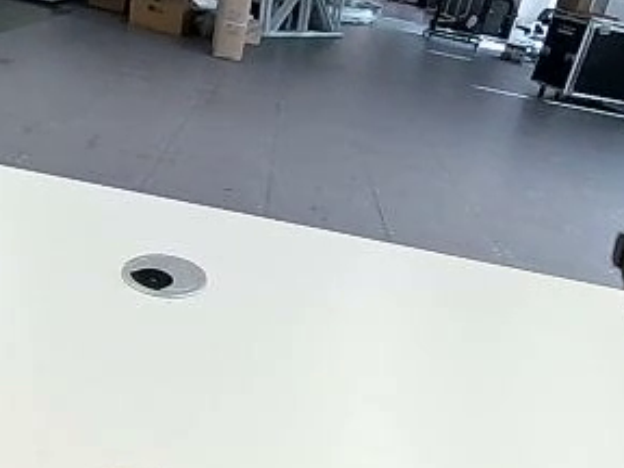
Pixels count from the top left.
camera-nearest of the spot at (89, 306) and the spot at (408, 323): The spot at (89, 306).
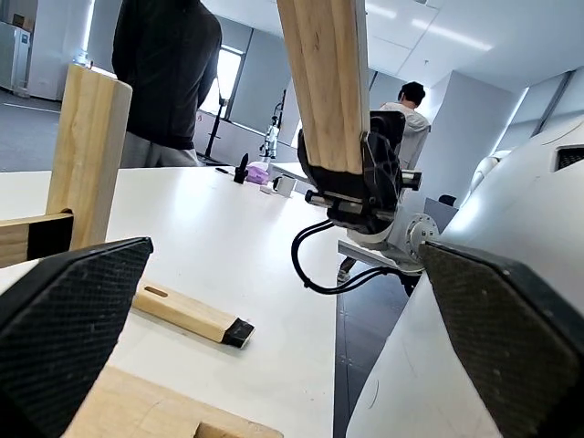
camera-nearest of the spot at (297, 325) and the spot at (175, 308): The spot at (175, 308).
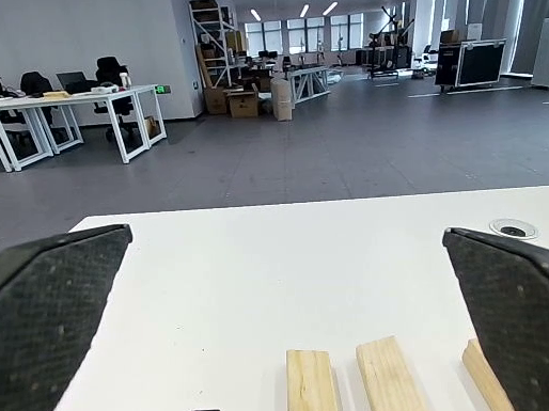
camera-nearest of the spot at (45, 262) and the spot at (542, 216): The spot at (45, 262).
